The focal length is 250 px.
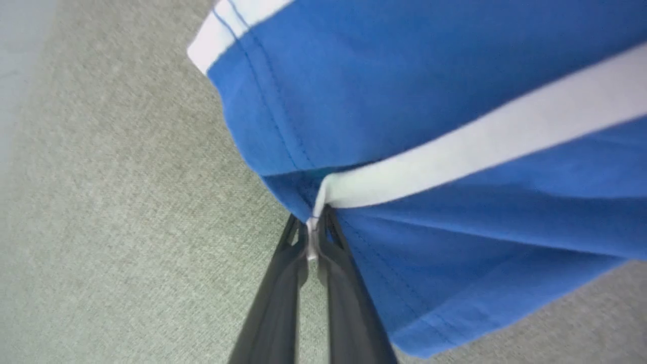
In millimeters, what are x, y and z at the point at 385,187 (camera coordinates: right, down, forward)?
(22, 5, 88)

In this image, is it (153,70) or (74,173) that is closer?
(153,70)

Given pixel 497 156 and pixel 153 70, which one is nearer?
pixel 497 156

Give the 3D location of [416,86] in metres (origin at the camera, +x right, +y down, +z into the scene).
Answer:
(0.031, -0.029, 0.081)

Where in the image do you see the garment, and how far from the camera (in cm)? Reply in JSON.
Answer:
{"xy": [455, 126], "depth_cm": 8.2}

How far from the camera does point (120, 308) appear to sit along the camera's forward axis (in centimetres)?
14.2

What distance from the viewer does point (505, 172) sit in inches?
3.16

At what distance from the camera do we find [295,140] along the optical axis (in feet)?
0.298

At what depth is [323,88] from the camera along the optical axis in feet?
0.286

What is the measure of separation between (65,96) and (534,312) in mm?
227

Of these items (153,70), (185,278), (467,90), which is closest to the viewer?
(467,90)

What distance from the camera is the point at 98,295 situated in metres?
0.144

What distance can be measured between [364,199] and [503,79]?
0.059 metres

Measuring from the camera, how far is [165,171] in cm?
11.0

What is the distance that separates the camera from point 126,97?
10.7 cm

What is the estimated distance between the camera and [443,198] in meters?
0.086

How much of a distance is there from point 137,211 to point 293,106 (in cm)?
9.6

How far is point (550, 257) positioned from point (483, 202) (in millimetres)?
29
